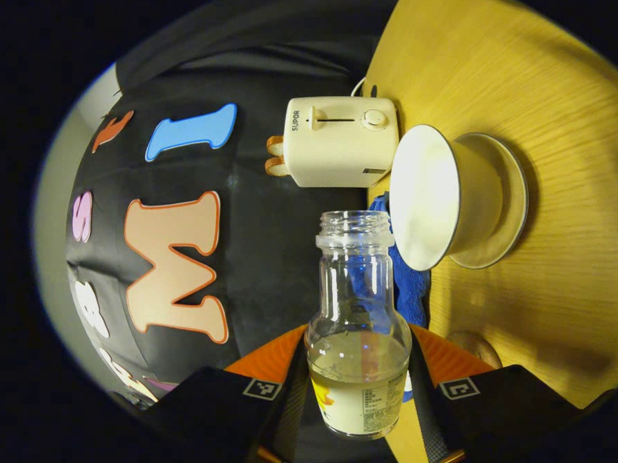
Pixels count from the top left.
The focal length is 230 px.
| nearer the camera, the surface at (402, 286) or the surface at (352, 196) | The surface at (402, 286) |
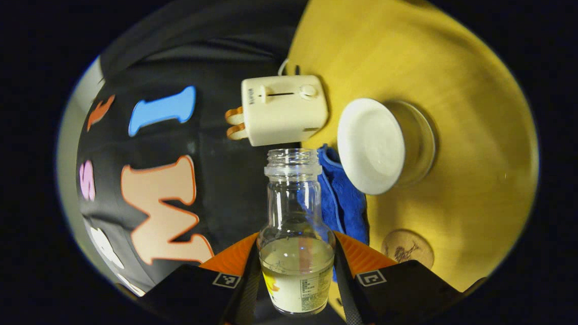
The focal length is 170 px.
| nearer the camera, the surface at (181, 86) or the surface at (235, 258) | The surface at (235, 258) |
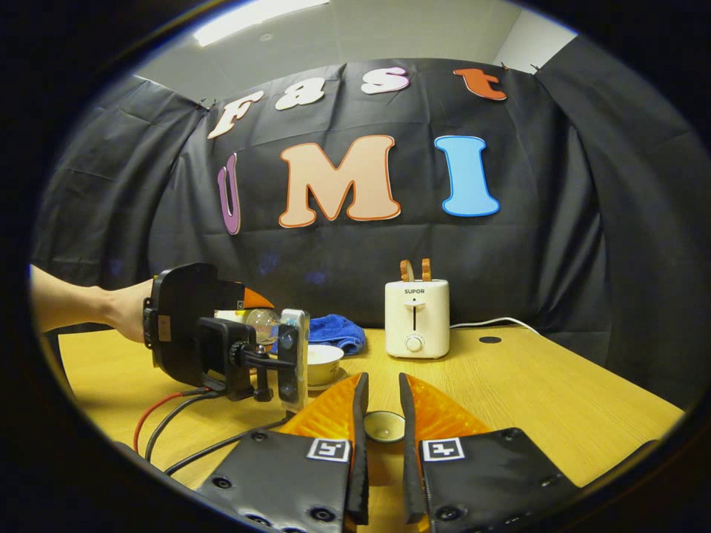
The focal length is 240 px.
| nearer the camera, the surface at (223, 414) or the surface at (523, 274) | The surface at (223, 414) |
